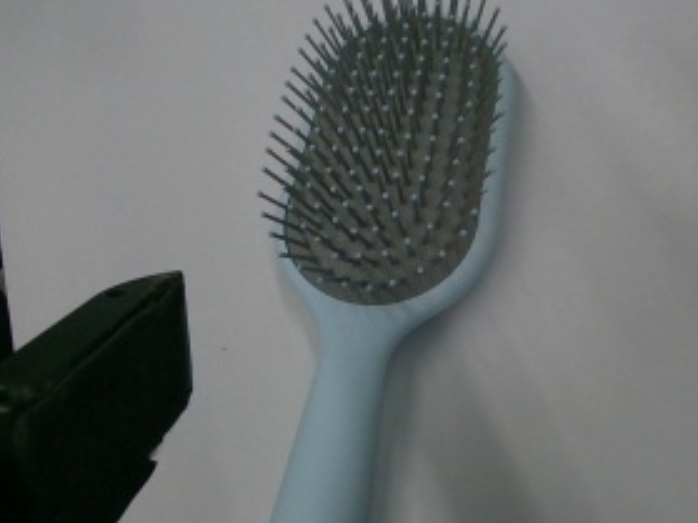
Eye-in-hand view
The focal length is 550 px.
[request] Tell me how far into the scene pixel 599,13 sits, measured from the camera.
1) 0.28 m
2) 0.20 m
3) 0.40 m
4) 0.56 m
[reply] 2)
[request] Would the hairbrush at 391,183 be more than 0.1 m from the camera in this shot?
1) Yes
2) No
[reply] 1)
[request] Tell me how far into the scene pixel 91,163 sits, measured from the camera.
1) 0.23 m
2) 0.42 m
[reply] 1)
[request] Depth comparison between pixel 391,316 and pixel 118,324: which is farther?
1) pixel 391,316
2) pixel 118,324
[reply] 1)
